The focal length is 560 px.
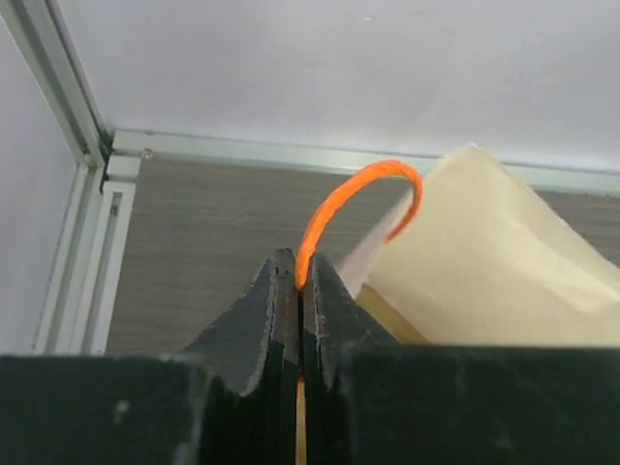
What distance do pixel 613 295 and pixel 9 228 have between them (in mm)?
419

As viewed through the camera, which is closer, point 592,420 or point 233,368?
point 592,420

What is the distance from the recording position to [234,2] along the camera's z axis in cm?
40.9

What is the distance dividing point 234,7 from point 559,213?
15.03 inches

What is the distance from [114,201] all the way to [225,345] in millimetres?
494

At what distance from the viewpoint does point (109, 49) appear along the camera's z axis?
18.14 inches

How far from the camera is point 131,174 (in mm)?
548

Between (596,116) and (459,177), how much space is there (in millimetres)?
334

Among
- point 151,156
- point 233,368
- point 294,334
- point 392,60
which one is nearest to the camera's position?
point 233,368

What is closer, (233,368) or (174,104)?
(233,368)

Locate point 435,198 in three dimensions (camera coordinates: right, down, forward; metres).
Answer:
(0.062, -0.017, 0.275)

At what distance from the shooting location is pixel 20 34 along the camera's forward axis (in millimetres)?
405

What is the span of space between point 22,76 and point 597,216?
554mm

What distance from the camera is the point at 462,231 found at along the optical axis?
273 mm

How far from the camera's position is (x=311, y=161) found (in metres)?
0.570

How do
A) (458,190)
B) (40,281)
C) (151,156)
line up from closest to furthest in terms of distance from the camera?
(458,190)
(40,281)
(151,156)

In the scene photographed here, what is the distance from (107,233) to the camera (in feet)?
1.730

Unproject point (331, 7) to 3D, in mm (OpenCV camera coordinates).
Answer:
(16, -170, 412)

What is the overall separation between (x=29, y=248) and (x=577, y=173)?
0.550 meters

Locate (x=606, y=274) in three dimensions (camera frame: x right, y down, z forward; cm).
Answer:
(13.4, 1.9, 25.2)

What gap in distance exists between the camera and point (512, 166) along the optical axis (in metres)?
0.595

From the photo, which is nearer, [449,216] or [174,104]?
[449,216]

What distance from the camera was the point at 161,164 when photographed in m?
0.546
